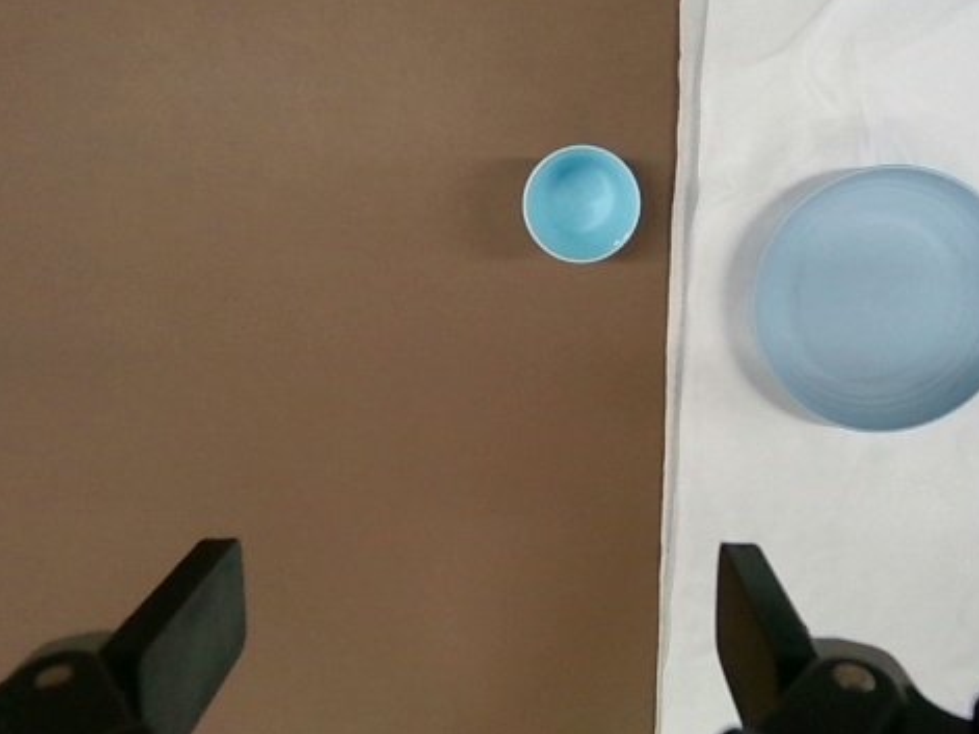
camera depth of the cup near column 580, row 202: 59.4 centimetres
the cup near column 580, row 202 L-R distance from jaws: right by 4.7 centimetres
